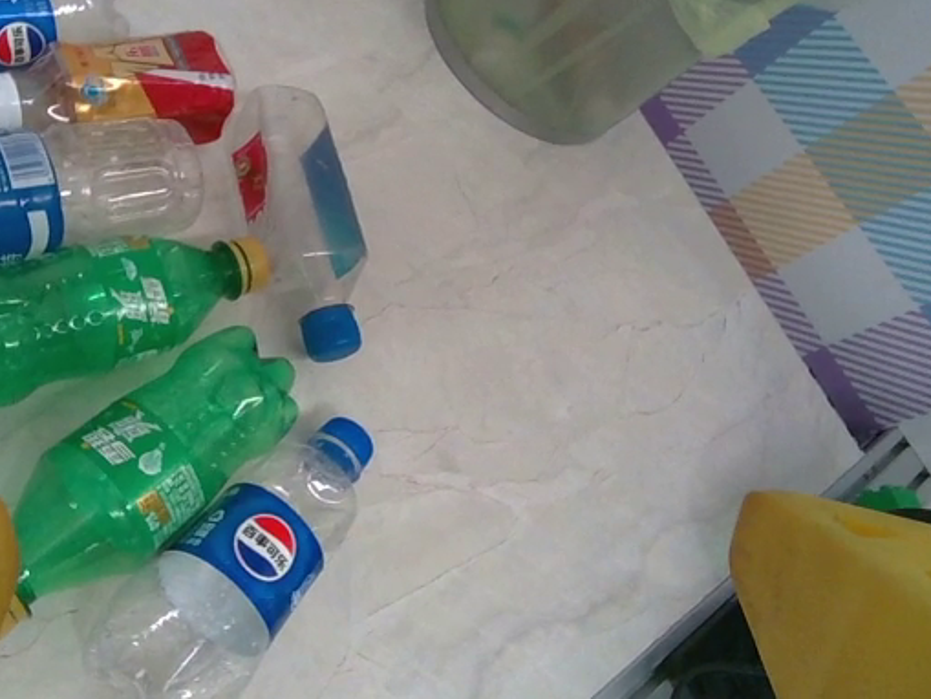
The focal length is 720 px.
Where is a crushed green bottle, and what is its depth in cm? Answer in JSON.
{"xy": [4, 332], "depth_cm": 28.7}
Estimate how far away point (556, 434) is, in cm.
46.8
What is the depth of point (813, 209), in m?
0.698
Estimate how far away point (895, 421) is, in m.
0.673
